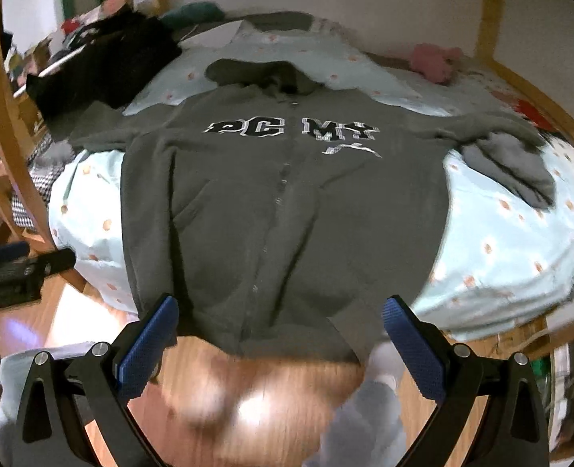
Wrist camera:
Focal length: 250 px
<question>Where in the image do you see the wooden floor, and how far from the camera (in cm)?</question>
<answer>(209, 379), 64.4 cm</answer>
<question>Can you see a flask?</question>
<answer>No</answer>
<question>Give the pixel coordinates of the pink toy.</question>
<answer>(433, 62)</answer>
